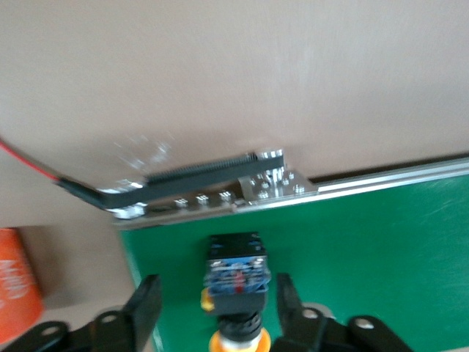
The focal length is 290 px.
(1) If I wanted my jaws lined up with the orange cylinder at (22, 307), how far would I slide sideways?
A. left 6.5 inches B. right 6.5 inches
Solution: A
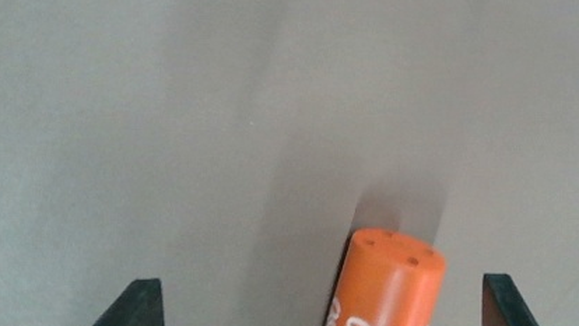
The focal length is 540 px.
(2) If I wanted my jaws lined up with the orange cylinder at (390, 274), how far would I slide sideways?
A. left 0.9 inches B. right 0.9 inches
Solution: B
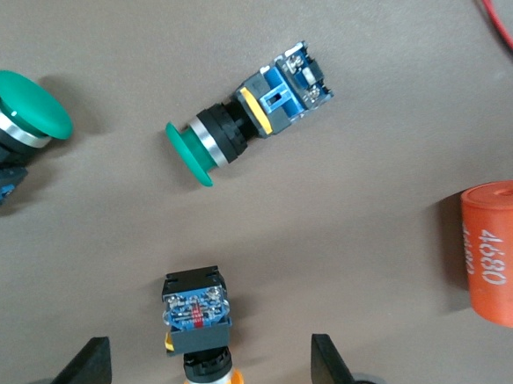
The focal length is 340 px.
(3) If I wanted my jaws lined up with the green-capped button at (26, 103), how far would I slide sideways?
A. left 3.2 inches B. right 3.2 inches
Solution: A
